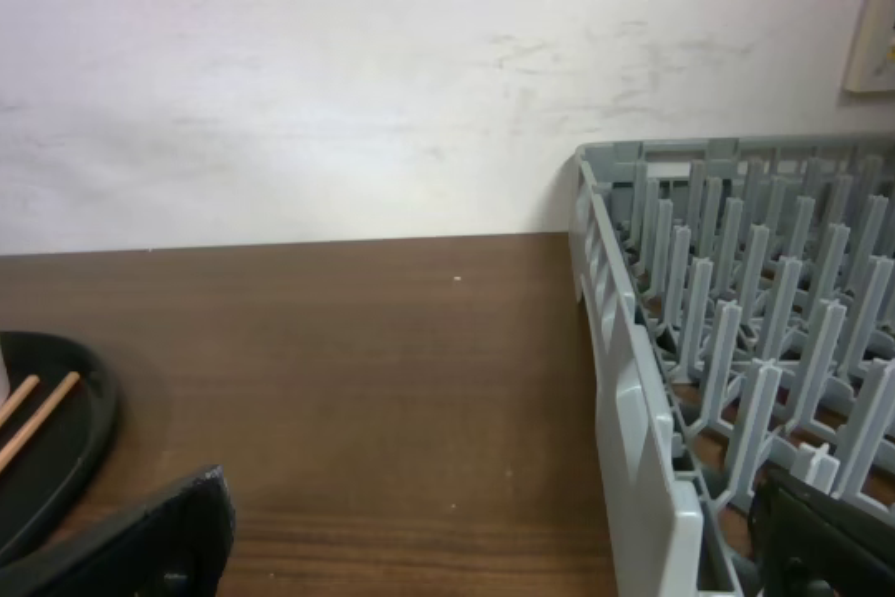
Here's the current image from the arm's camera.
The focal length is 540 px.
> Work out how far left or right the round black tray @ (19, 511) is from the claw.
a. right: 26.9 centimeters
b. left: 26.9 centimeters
b.
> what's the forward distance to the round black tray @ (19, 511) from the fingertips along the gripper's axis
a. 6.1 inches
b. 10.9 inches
a.
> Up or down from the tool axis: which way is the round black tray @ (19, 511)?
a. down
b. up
a.
